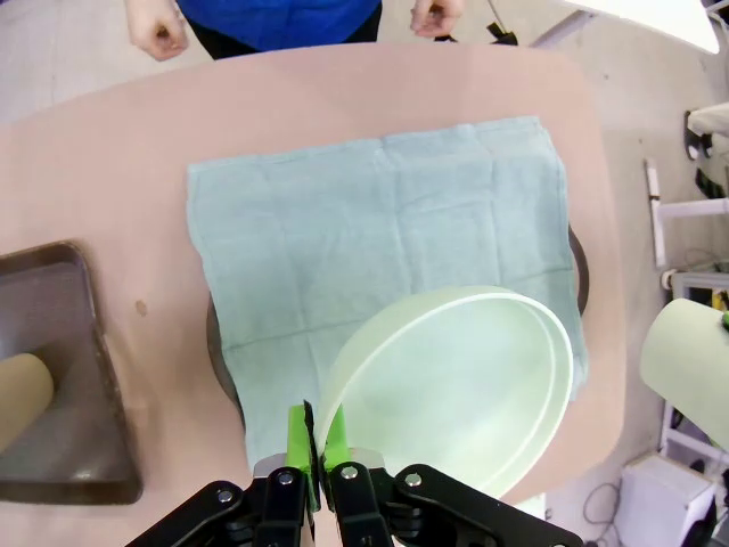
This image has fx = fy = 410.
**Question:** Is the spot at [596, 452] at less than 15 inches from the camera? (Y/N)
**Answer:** N

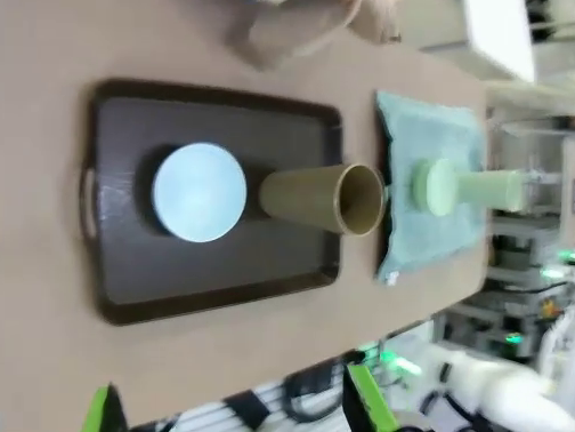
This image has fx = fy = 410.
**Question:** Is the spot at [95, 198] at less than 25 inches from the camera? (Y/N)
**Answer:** Y

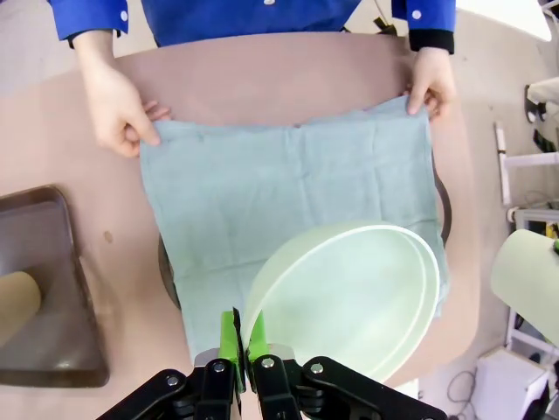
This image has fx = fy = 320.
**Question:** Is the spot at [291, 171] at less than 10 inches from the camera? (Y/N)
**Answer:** N

